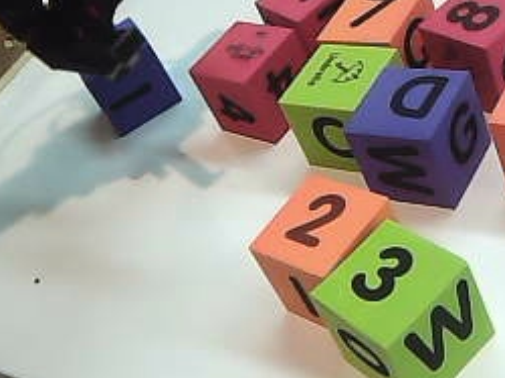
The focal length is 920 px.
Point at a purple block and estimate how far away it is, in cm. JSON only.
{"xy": [419, 132], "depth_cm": 44.2}
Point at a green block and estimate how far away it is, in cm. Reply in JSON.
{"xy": [405, 314], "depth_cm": 36.9}
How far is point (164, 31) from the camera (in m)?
0.716
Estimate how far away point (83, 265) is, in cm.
55.4
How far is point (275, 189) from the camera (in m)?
0.534
